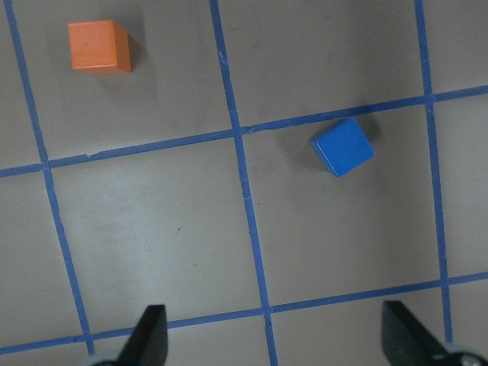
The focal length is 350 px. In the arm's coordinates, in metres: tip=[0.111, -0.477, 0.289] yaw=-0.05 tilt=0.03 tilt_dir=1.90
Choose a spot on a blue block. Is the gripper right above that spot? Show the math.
Blue block: at (341, 146)
Spot straight below the gripper: (258, 209)
Error right in the picture ≈ 0.092 m
Error up in the picture ≈ 0.077 m
Picture right, in the arm's axes = (cos(yaw), sin(yaw)) = (cos(-0.05), sin(-0.05)) = (0.999, -0.050)
Picture up, in the arm's axes = (-sin(yaw), cos(yaw)) = (0.050, 0.999)
Move = error right × picture right + error up × picture up = 0.092 × (0.999, -0.050) + 0.077 × (0.050, 0.999) = (0.096, 0.072) m
Goal = tip + move = (0.111, -0.477) + (0.096, 0.072) = (0.207, -0.405) m
Distance to move = √(0.096² + 0.072²) = 0.120 m
Lined up (within 0.02 m)? 0.120 ≥ 0.02, so no
